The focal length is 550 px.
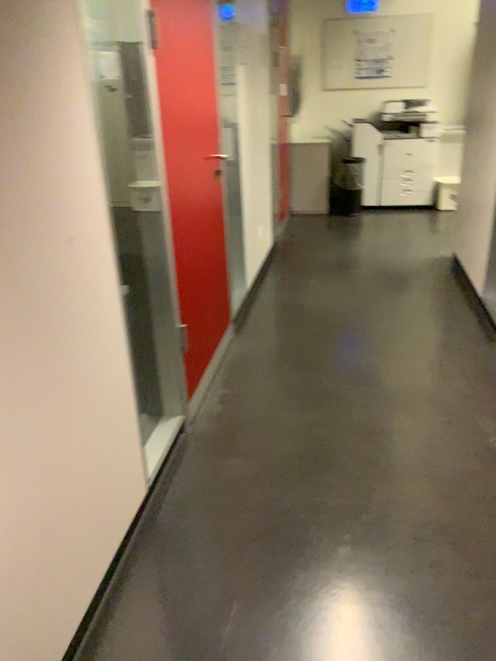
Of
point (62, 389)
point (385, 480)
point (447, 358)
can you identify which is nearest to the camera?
point (62, 389)

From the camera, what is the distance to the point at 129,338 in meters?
2.24

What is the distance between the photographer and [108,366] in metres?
1.65

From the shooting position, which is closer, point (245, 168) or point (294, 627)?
point (294, 627)

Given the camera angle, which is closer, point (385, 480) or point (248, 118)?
point (385, 480)

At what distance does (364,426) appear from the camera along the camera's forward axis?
2371 millimetres

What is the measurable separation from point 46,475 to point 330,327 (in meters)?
2.27

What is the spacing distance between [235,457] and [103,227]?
1089 mm

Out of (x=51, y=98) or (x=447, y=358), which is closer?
(x=51, y=98)

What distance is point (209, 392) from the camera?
269 centimetres

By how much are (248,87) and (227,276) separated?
1.57 m

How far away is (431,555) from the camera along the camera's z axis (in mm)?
1708

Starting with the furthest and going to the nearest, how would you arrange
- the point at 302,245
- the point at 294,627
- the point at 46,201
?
the point at 302,245 > the point at 294,627 > the point at 46,201

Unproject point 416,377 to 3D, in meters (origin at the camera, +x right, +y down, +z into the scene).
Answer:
(0.85, 0.27, 2.73)

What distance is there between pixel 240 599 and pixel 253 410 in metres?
1.01

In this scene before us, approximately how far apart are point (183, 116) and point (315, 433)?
1.50 meters

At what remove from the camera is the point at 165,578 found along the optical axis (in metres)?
1.68

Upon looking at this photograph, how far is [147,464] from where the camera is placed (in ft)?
6.91

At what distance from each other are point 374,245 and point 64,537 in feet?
13.3

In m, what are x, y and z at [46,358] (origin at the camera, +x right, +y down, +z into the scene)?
(-0.47, 0.08, 1.27)

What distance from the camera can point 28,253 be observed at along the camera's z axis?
1176 mm

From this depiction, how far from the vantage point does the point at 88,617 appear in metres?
1.54

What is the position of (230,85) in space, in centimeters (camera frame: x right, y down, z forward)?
(-11, -157, 360)
